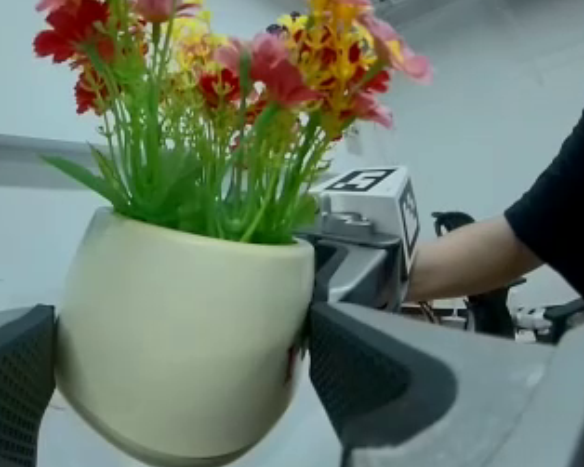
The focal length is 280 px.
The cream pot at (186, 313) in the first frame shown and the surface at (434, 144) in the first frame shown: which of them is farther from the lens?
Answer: The surface at (434, 144) in the first frame shown
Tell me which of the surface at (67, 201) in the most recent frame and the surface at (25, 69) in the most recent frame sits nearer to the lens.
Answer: The surface at (25, 69) in the most recent frame
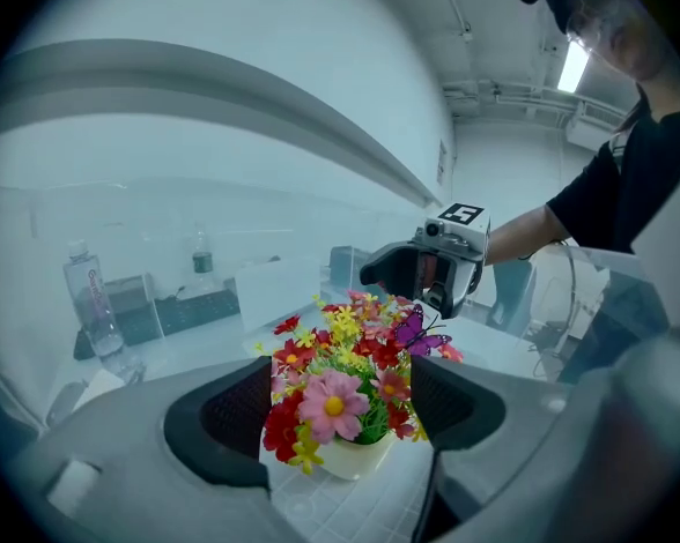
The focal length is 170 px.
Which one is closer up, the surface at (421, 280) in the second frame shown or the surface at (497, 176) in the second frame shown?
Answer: The surface at (421, 280) in the second frame shown
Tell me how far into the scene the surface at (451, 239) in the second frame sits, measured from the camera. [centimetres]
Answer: 20.3 cm
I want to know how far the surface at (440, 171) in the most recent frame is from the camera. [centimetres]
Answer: 185.9 cm
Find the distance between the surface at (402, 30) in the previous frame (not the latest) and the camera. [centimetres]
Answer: 278.6 cm
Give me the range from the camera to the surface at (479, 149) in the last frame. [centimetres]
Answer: 194.0 cm
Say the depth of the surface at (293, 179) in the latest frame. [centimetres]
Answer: 72.6 cm
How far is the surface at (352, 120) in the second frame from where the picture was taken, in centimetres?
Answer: 66.6 cm
